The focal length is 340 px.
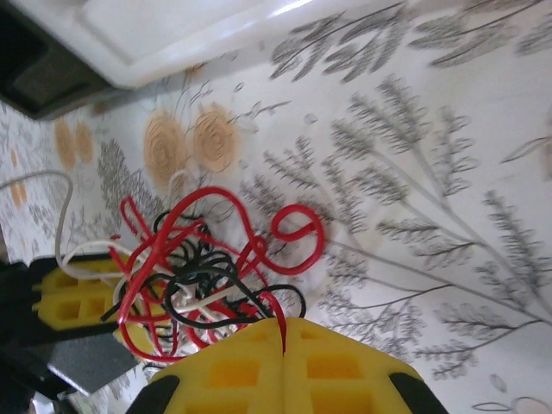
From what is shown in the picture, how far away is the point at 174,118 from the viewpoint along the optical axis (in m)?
0.162

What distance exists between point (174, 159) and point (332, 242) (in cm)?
9.5

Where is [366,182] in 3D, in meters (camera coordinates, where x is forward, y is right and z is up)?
(0.103, 0.027, 0.007)

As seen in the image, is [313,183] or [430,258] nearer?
[430,258]

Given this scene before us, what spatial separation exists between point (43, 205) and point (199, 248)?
0.269 m

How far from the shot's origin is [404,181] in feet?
0.313

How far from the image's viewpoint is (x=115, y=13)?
0.096 m

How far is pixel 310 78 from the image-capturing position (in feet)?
0.357

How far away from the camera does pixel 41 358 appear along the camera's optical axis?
14.4 cm

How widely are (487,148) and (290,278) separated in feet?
0.266

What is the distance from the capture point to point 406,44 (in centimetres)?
8.8

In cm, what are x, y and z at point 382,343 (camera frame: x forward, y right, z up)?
(11.1, 3.4, -4.5)

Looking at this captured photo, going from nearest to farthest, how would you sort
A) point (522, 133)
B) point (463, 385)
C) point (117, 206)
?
point (522, 133) → point (463, 385) → point (117, 206)

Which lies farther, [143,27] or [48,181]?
[48,181]

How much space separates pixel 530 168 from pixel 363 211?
44 mm

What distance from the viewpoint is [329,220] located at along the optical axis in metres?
0.115

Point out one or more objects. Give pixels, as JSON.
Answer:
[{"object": "red cable", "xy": [216, 224]}]

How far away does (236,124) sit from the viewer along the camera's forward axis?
5.32 inches
